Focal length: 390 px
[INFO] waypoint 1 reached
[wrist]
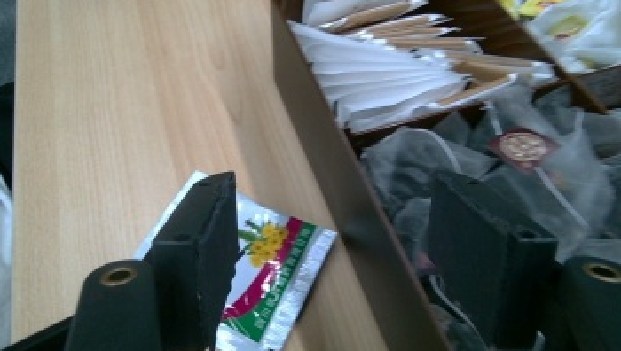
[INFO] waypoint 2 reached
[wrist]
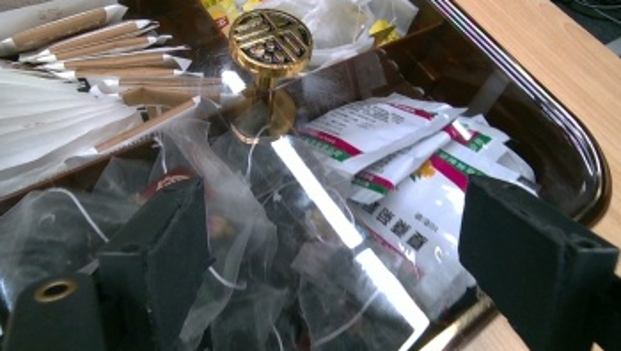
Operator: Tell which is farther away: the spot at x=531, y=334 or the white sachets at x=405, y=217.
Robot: the white sachets at x=405, y=217
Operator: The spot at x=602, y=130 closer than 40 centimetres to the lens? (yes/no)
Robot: yes
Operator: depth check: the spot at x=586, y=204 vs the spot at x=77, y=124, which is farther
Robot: the spot at x=586, y=204
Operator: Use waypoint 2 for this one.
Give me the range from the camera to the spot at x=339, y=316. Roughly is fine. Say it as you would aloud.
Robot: fourteen centimetres
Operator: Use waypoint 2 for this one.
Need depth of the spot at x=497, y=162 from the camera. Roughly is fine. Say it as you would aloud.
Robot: nineteen centimetres
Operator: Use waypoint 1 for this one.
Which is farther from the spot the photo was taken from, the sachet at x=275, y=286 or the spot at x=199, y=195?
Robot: the sachet at x=275, y=286
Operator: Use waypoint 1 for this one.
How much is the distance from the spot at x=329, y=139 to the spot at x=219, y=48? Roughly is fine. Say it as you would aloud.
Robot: fourteen centimetres
